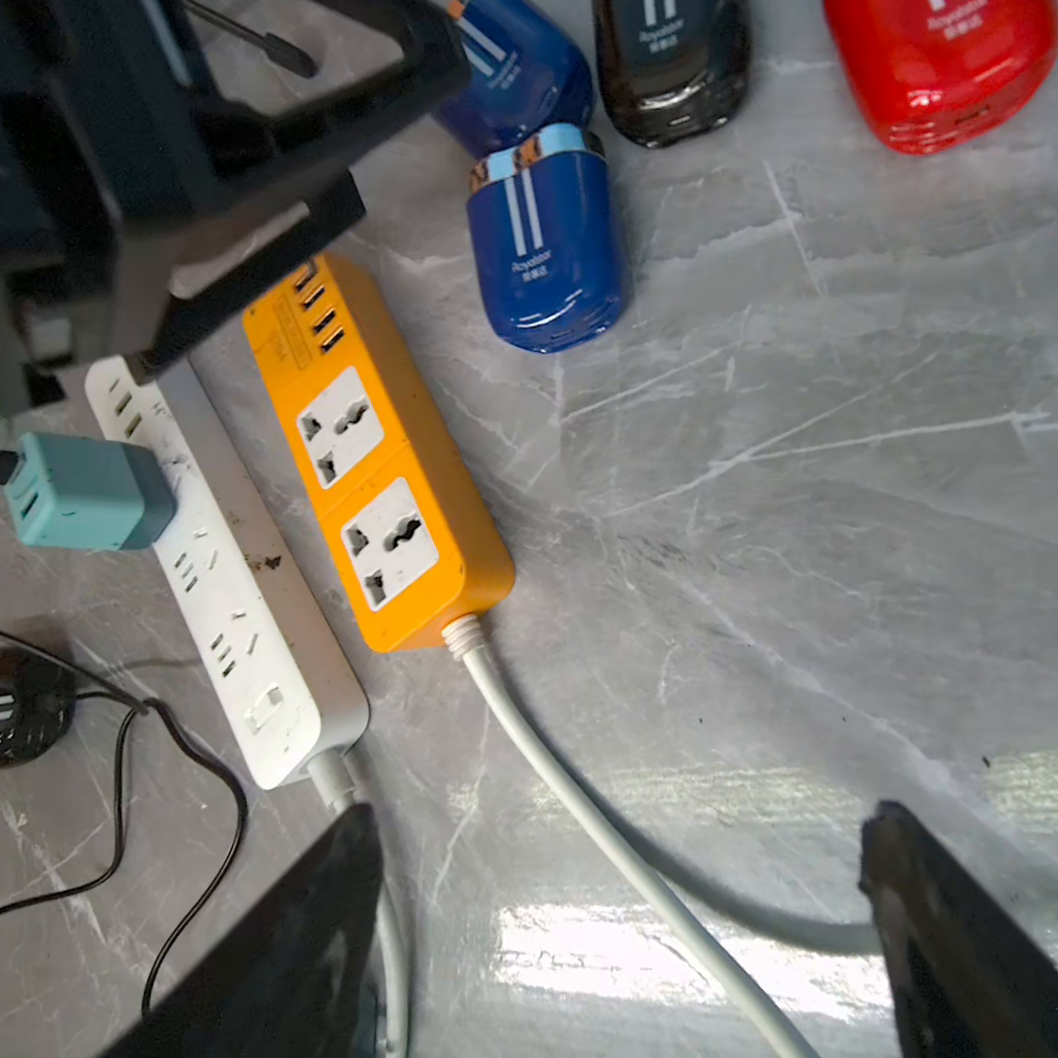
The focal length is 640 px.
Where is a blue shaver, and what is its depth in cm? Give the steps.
Pixel: (539, 205)
Edges: (475, 252), (618, 226)
Size in the image = √((618 − 475)² + (252 − 226)²) = 145 px
Actual size ≈ 5.3 cm
Distance from the camera = focal length × actual size ÷ size in the image = 640 × 5.3 ÷ 145 = 23.4 cm
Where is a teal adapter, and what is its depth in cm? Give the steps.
Pixel: (87, 487)
Edges: (88, 548), (93, 439)
Size in the image = √((93 − 88)² + (548 − 439)²) = 109 px
Actual size ≈ 4.3 cm
Distance from the camera = focal length × actual size ÷ size in the image = 640 × 4.3 ÷ 109 = 25.2 cm
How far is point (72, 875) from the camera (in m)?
0.316
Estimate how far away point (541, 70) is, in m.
0.233
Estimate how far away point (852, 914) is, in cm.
18.8
